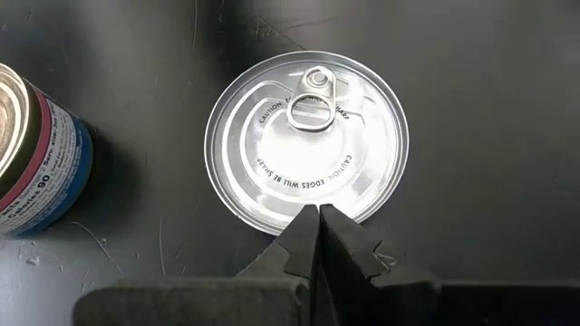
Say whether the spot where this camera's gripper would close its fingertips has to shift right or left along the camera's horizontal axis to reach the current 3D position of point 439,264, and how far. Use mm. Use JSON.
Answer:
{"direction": "right", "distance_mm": 55}

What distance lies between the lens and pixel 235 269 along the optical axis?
0.137m

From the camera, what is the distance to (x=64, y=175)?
0.146 meters

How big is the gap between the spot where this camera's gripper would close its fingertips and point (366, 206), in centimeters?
1.9

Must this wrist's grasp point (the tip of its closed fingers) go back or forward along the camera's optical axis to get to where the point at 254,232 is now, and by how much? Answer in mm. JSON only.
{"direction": "forward", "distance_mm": 32}

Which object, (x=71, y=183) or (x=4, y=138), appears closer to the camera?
(x=4, y=138)

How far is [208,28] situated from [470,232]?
0.187 m

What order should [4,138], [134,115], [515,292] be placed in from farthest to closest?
1. [134,115]
2. [4,138]
3. [515,292]

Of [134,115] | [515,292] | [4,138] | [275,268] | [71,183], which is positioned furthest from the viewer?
[134,115]

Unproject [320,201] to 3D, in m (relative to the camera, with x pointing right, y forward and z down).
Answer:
(0.010, 0.111, 0.013)

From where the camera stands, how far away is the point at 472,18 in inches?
6.65

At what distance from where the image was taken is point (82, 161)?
155mm

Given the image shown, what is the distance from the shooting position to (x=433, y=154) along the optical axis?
5.71 inches

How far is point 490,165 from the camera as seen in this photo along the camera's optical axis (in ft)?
0.461

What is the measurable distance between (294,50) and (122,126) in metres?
0.109

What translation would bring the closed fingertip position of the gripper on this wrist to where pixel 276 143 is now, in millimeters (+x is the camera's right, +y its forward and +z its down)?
(-16, 7, -28)

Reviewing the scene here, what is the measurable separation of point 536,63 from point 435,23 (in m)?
0.057

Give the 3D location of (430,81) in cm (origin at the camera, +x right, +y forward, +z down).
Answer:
(7.5, 15.9, -4.6)

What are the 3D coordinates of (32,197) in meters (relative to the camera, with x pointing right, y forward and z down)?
(-0.121, 0.134, 0.015)

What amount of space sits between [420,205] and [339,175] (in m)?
0.052

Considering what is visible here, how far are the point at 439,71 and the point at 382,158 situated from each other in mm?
80

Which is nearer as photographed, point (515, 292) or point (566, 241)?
point (515, 292)

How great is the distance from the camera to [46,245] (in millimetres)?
150

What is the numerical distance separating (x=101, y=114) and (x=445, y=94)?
196mm

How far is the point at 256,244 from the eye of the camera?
13.9 cm

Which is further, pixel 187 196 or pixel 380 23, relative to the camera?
pixel 380 23

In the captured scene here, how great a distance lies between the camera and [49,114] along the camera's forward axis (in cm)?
14.0
